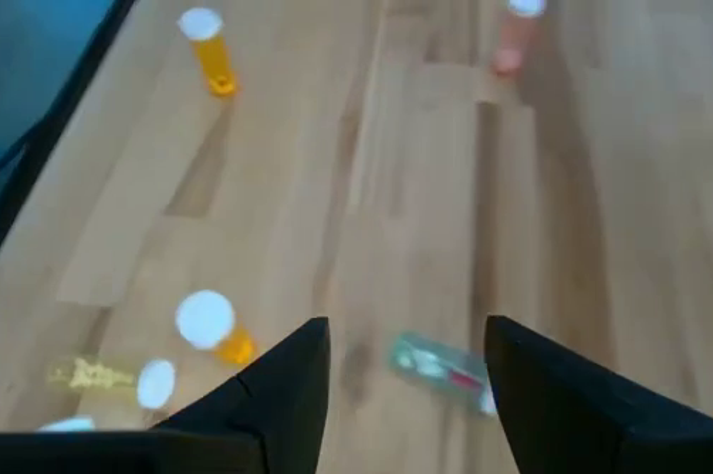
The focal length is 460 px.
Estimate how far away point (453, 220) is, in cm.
31.5
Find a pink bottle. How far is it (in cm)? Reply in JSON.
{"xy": [509, 43], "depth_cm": 35.8}
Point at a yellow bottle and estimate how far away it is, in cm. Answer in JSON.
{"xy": [199, 20], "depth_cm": 31.6}
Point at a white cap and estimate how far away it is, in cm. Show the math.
Location: (206, 314)
Edges: (185, 338), (225, 298)
Apparent size = √((225 − 185)² + (338 − 298)²) = 57 px
Real size ≈ 2.7 cm
Distance from the camera = focal length × real size ÷ apparent size = 460 × 2.7 ÷ 57 = 21.8 cm
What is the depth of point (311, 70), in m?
0.380
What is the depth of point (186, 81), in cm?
37.5
